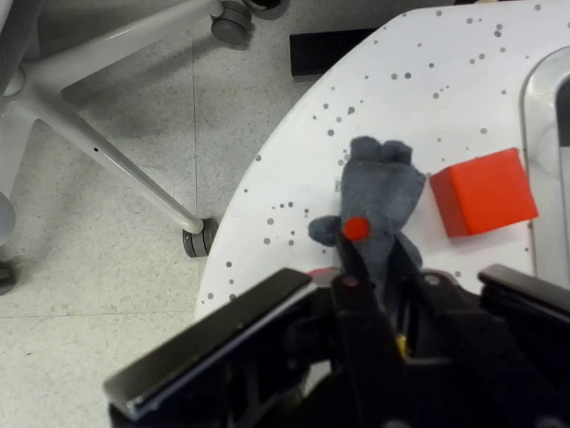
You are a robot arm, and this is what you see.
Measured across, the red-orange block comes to 3.7 cm.
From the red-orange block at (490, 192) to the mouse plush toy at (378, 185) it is 4.6 cm.
